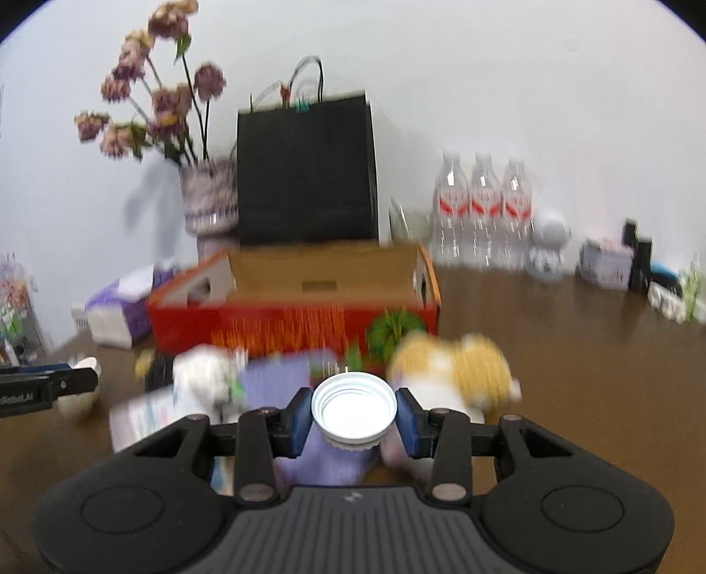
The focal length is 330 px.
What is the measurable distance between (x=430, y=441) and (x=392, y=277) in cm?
44.0

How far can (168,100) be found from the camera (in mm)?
403

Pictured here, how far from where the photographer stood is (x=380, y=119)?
56.2cm

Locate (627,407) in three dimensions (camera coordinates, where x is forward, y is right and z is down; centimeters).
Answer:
(23.4, 27.3, 8.9)

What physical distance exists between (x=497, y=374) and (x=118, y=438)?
0.976ft

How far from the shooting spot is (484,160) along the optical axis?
0.529 metres

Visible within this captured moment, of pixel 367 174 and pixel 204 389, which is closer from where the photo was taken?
pixel 204 389

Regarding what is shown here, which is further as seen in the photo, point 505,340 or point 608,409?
point 505,340

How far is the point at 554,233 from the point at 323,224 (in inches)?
17.16

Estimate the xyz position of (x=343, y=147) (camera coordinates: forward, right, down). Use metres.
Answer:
(0.499, -0.018, -0.288)

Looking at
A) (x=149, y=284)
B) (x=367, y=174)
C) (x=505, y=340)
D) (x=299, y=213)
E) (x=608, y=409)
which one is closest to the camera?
(x=608, y=409)

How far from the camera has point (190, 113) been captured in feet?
1.861

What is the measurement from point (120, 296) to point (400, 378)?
0.394m

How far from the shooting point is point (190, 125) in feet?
1.908

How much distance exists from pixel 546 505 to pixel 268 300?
503 mm

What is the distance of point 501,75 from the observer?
1.529ft

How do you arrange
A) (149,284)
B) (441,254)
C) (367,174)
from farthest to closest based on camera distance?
(441,254), (367,174), (149,284)

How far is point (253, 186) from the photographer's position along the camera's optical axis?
1.831ft

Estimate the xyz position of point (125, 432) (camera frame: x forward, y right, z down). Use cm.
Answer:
(18.9, -16.9, 8.4)

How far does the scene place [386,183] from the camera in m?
0.620

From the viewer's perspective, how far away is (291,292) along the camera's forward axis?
0.539 m

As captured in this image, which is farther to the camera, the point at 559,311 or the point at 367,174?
the point at 367,174

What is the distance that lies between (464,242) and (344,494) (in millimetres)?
615
